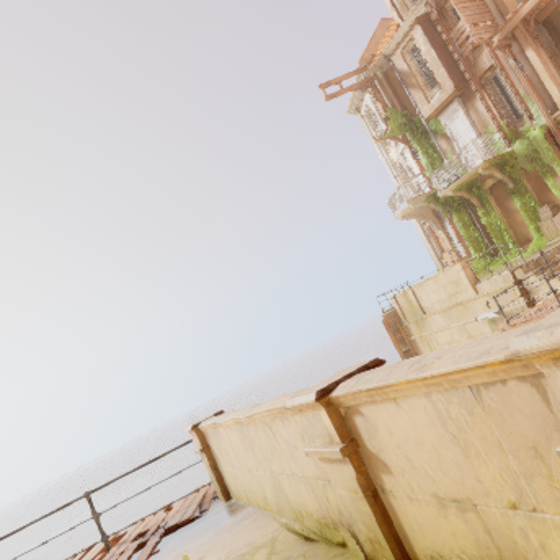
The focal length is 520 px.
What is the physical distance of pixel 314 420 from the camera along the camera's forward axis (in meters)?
3.52

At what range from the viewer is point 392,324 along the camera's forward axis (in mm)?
28384

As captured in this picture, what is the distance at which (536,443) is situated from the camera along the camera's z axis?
185 centimetres

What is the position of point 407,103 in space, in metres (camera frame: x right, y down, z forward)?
(7.03, -9.65, 27.33)

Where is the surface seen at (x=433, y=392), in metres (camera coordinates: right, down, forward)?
(0.70, 0.50, 2.31)

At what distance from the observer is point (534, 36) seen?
64.3 feet

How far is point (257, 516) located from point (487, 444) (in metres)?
4.76

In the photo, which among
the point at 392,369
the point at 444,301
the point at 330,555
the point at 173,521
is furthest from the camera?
the point at 444,301

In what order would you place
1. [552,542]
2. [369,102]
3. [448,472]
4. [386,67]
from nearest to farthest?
[552,542]
[448,472]
[386,67]
[369,102]

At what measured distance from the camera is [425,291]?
79.0ft

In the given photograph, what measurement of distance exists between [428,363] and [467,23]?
72.5 ft

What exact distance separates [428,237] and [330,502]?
29618mm

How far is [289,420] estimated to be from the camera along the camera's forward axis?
14.1 feet

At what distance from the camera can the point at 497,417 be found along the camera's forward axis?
6.53 ft

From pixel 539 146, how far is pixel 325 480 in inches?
821

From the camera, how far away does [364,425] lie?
3059mm

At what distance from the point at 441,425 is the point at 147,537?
6.61 m

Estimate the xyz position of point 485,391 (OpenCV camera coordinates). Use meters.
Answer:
(0.81, 0.43, 1.99)

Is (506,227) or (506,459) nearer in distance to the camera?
(506,459)

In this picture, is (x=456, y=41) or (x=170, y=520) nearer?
(x=170, y=520)

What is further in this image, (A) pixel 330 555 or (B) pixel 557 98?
(B) pixel 557 98

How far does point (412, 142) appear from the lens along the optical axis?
2762 centimetres

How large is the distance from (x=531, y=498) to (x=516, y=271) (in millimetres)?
17201
